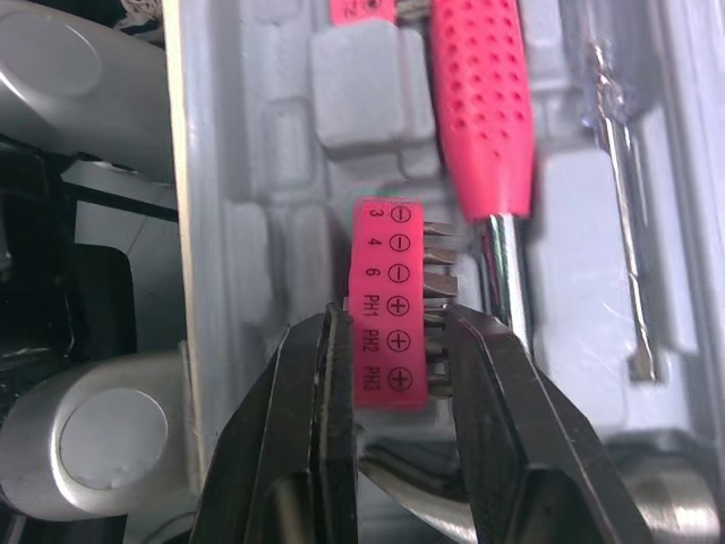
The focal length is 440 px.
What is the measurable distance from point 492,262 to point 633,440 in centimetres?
5.1

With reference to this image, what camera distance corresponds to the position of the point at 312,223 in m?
0.116

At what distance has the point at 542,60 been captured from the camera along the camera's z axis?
112 mm

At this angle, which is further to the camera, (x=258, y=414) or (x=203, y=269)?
(x=203, y=269)

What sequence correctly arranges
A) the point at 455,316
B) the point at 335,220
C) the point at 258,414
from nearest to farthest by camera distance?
the point at 258,414 → the point at 455,316 → the point at 335,220

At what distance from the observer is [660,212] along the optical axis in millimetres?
98

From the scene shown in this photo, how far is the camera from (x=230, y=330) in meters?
0.111

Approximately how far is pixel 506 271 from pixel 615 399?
3.8 centimetres

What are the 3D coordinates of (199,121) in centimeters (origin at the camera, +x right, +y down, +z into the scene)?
(-4.6, -4.1, 12.5)

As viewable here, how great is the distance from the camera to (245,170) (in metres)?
0.118

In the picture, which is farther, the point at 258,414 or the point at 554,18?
the point at 554,18

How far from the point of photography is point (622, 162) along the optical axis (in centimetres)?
10.2

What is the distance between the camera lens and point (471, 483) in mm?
78

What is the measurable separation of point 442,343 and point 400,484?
3.6 cm

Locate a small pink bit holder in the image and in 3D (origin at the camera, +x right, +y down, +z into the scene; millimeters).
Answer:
(390,300), at (6, 7, 99)

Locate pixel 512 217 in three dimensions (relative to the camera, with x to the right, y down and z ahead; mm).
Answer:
(35, -12, 105)

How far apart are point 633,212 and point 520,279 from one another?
29 mm

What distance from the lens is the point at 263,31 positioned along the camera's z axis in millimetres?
123
